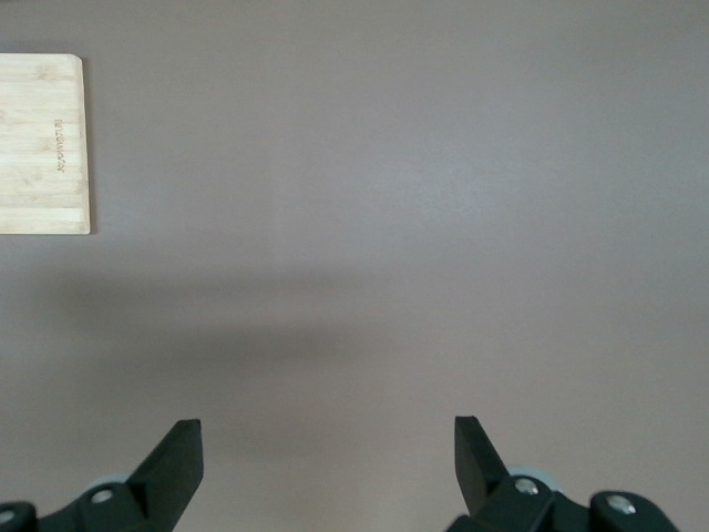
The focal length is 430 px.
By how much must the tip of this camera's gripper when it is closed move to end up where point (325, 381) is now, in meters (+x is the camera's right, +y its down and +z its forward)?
(-0.035, 0.102, 0.446)

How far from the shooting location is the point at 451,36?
0.57 metres

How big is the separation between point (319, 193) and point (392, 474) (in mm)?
416

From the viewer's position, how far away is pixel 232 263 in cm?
59.9

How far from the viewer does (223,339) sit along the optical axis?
0.61 metres

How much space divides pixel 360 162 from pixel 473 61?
201mm

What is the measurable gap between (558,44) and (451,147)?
0.20 meters

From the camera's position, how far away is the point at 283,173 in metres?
0.59

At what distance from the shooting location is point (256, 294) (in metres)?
0.60

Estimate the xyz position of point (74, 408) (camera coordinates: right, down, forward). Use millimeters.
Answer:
(-413, 206, 620)

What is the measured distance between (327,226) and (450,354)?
24.8 centimetres

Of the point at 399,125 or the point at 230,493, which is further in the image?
the point at 230,493

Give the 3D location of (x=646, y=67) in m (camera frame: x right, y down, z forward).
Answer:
(0.384, -0.267, 0.564)

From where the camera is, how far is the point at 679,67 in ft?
1.85

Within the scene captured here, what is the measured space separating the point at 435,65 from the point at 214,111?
1.005 feet

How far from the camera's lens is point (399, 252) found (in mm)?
592

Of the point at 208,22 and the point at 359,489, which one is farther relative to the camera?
the point at 359,489

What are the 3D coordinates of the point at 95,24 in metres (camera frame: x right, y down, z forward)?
(-0.357, -0.331, 0.579)

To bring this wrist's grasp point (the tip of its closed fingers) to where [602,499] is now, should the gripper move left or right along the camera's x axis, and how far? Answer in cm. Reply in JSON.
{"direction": "right", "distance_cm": 6.6}

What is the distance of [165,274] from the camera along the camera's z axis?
0.60 metres

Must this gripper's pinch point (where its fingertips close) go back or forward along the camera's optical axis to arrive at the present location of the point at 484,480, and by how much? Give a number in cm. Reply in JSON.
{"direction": "back", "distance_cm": 4.9}

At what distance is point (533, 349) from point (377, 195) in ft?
1.00

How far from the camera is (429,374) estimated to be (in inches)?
23.82

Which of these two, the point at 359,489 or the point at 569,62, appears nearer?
the point at 569,62

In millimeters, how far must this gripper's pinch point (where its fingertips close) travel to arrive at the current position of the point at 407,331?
446
